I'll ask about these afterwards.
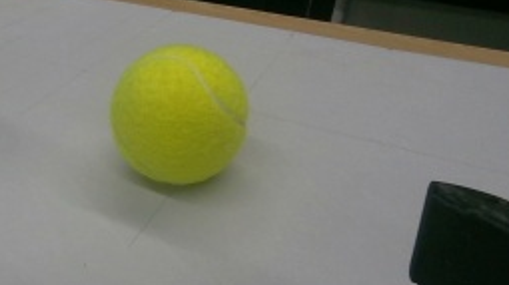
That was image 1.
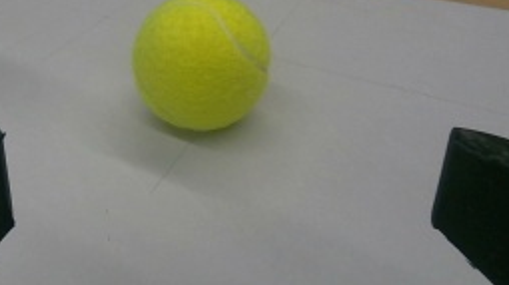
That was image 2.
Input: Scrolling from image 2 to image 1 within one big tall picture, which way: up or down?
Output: up
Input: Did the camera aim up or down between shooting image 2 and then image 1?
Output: up
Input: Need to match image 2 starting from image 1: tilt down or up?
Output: down
